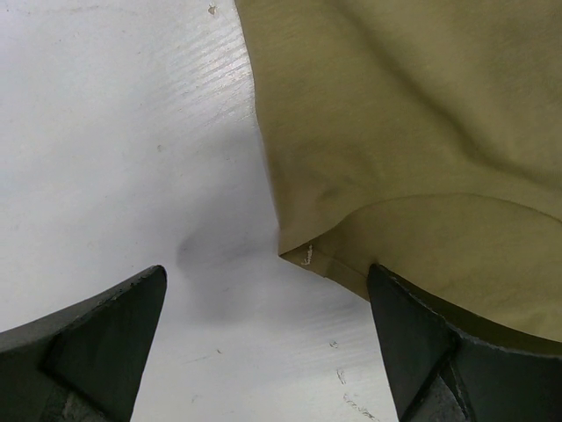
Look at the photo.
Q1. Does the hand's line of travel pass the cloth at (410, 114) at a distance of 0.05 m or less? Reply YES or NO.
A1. NO

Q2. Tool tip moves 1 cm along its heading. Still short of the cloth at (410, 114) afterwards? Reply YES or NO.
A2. YES

